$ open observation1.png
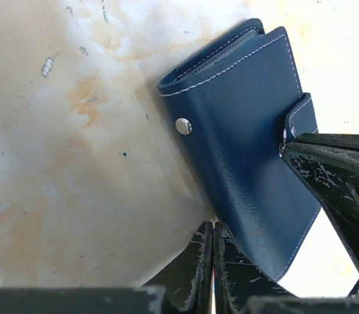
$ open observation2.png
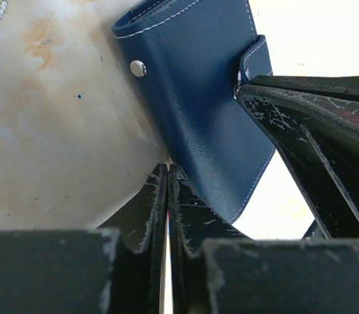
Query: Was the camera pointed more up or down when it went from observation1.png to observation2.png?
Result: Down.
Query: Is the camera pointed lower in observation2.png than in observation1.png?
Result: Yes.
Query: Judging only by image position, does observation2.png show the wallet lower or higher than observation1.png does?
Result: Higher.
